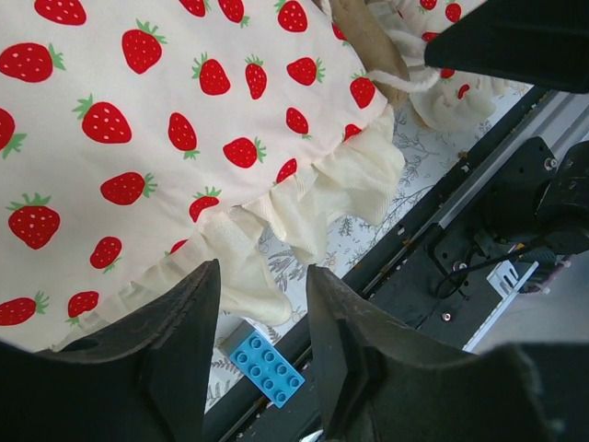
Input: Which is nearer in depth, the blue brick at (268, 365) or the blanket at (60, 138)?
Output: blanket
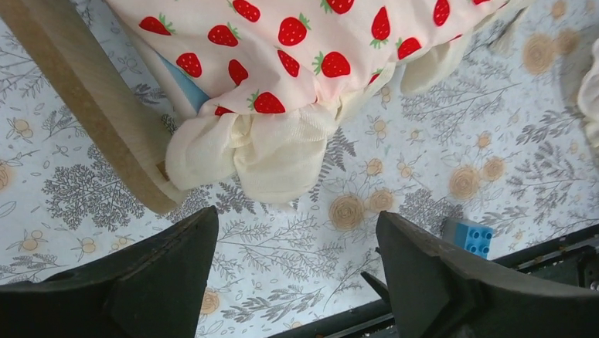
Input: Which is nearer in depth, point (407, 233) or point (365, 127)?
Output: point (407, 233)
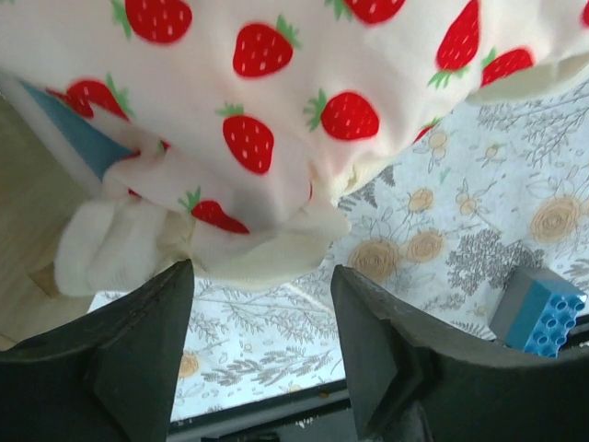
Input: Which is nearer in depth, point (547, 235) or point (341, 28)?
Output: point (341, 28)
